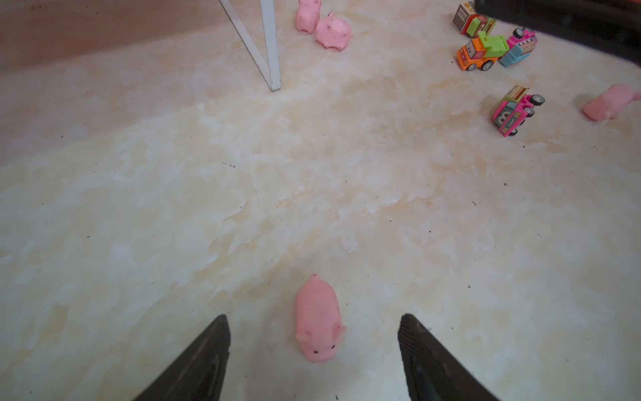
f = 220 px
Assuming camera axes x forward, y left, z up, what's the position vector of the pink pig with respect to the gripper fingertips, in meters?

(0.048, -0.003, -0.029)

What is the 3D position of the pink truck relative to the camera, given as x, y, z in meters with axes x forward, y left, z up?

(0.240, -0.211, 0.083)

